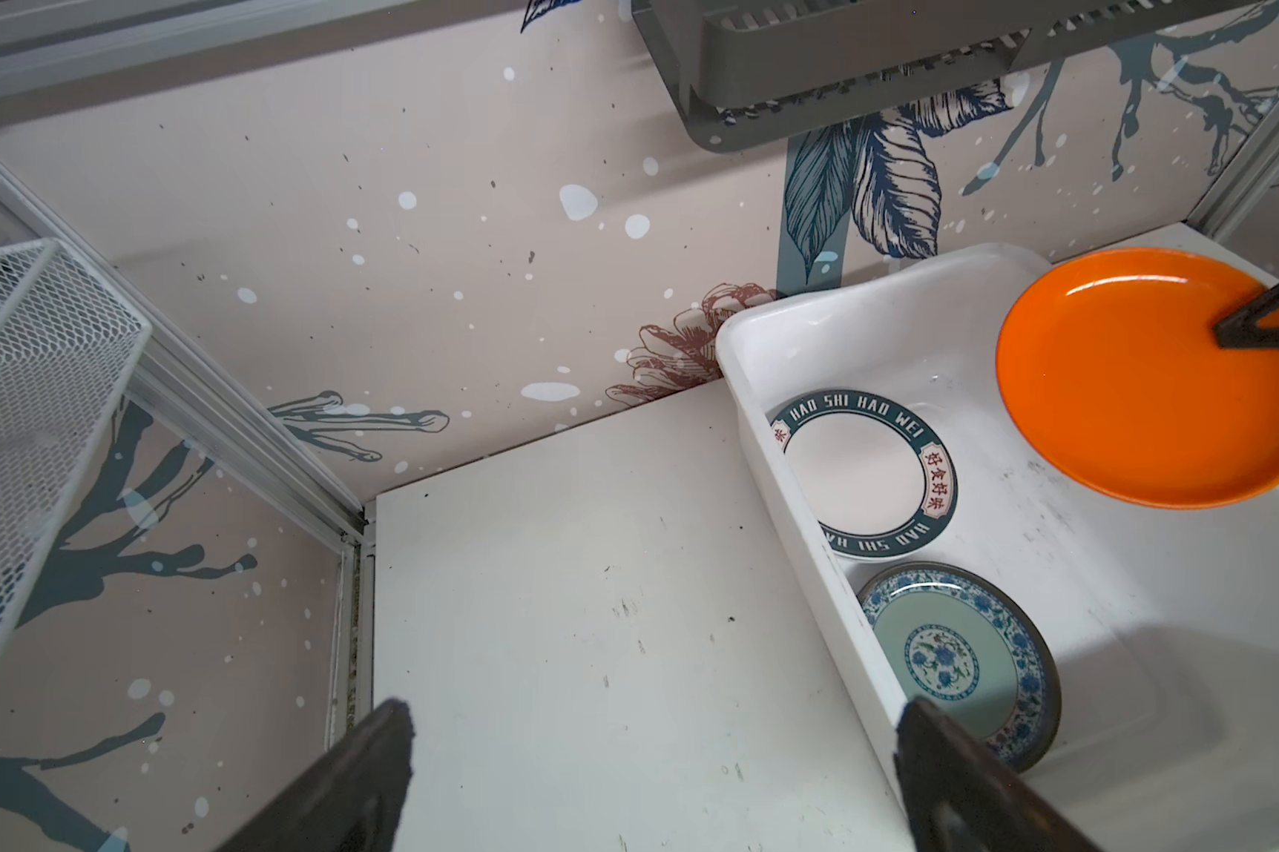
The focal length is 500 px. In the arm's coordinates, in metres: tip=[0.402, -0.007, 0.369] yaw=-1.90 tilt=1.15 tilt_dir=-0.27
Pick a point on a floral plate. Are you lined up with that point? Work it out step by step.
Floral plate: at (963, 646)
Where the gripper would land if lowered vertically: (703, 830)
Offset right in the image ~ 0.220 m
Offset up in the image ~ 0.110 m
Image right, in the arm's axes = (cos(yaw), sin(yaw)) = (cos(-1.90), sin(-1.90)) = (-0.323, -0.946)
Image up, in the arm's axes = (-sin(yaw), cos(yaw)) = (0.946, -0.323)
Move = offset right * image right + offset up * image up = 0.220 * (-0.323, -0.946) + 0.110 * (0.946, -0.323) = (0.033, -0.244) m
Target = tip + move = (0.402, -0.007) + (0.033, -0.244) = (0.435, -0.251) m
Distance to move = sqrt(0.033**2 + (-0.244)**2) = 0.246 m
Lined up (within 0.02 m)? 0.246 >= 0.02, so no
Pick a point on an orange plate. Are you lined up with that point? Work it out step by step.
Orange plate: at (1181, 424)
Where the gripper would land if lowered vertically: (703, 830)
Offset right in the image ~ 0.293 m
Offset up in the image ~ 0.163 m
Image right, in the arm's axes = (cos(yaw), sin(yaw)) = (cos(-1.90), sin(-1.90)) = (-0.323, -0.946)
Image up, in the arm's axes = (-sin(yaw), cos(yaw)) = (0.946, -0.323)
Move = offset right * image right + offset up * image up = 0.293 * (-0.323, -0.946) + 0.163 * (0.946, -0.323) = (0.060, -0.330) m
Target = tip + move = (0.402, -0.007) + (0.060, -0.330) = (0.462, -0.337) m
Distance to move = sqrt(0.060**2 + (-0.330)**2) = 0.335 m
Lined up (within 0.02 m)? 0.335 >= 0.02, so no
